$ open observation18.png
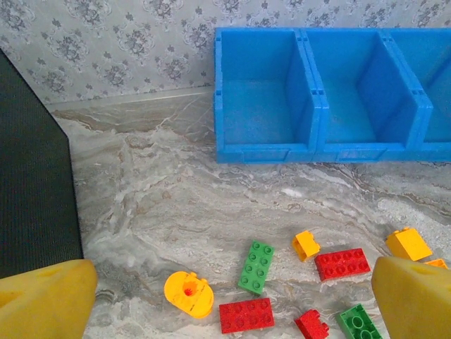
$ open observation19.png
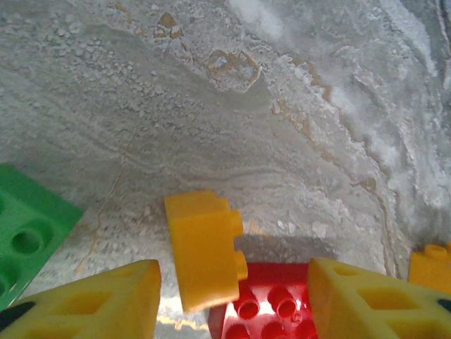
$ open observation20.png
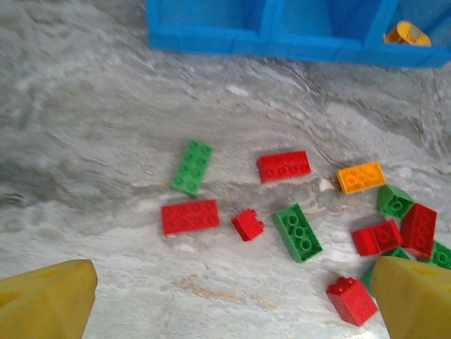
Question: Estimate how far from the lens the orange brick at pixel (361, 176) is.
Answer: 14.5 in or so.

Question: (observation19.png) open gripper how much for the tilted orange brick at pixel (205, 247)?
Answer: 0.8 in

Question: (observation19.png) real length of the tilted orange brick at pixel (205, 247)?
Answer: Roughly 1.6 in at its longest.

